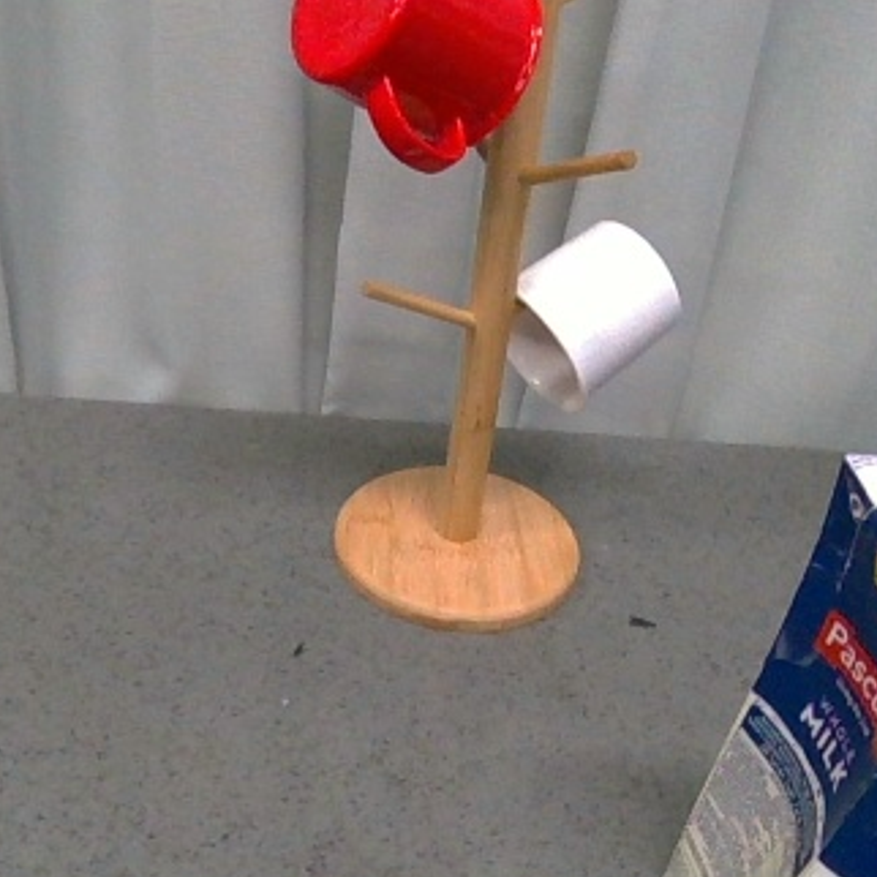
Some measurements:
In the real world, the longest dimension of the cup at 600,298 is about 9.2 cm.
